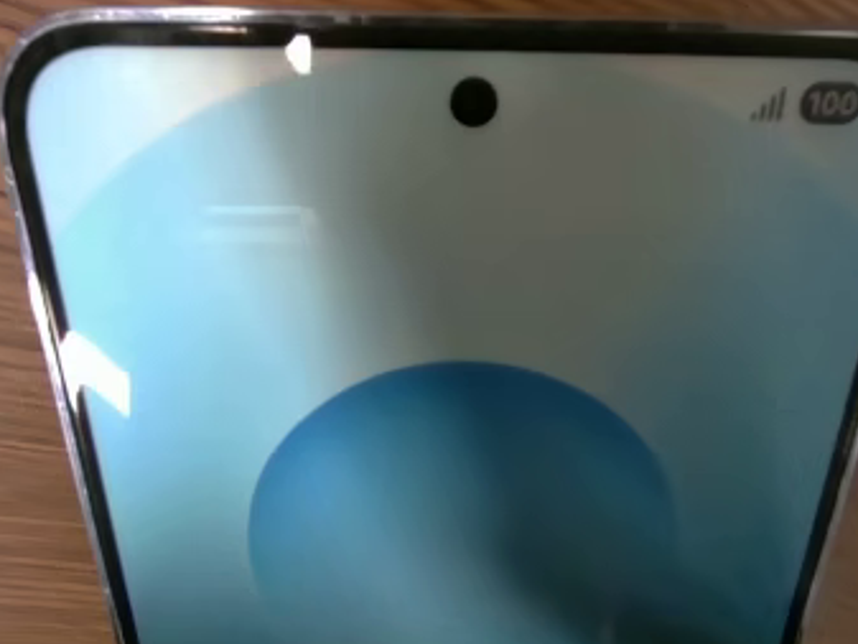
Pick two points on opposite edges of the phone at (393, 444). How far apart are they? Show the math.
Real size ≈ 7.0 cm
Opposite edges: (70, 444), (856, 444)
Apparent size = 856 - 70 = 786 px
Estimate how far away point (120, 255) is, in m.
0.064
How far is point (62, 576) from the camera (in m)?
0.144
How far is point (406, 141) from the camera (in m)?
0.061
